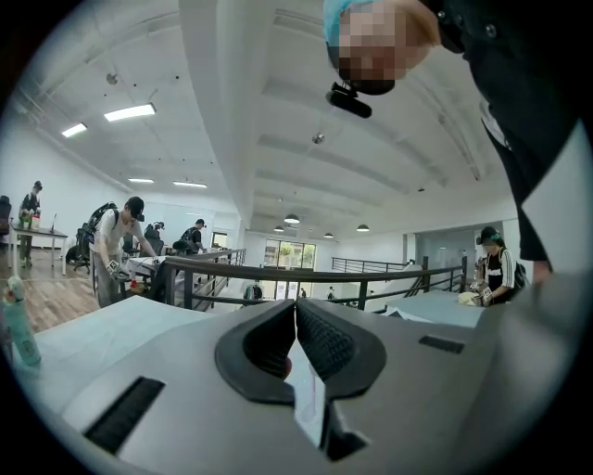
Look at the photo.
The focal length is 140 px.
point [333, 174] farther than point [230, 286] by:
0.8 metres
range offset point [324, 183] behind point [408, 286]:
1.6 metres
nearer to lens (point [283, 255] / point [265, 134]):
point [265, 134]
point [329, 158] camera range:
3.2 metres
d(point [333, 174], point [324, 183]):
0.6 metres
